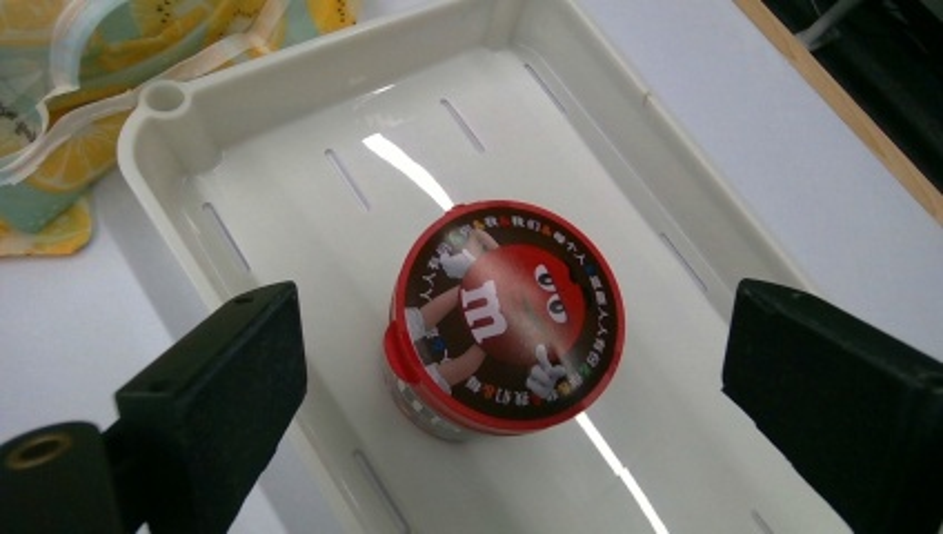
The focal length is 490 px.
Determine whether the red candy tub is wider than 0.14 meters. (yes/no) no
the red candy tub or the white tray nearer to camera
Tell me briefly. Closer: the red candy tub
